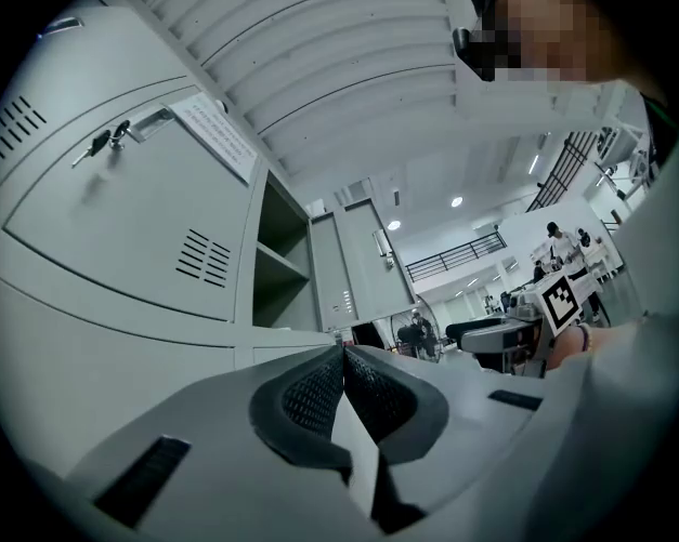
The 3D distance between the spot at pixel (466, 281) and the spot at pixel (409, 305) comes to 679 centimetres.
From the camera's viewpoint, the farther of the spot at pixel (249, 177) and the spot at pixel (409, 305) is the spot at pixel (409, 305).
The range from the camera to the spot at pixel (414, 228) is 583 centimetres.
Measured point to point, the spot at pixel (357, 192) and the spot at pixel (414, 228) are 276 centimetres apart.
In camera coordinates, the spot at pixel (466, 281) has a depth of 533 centimetres.
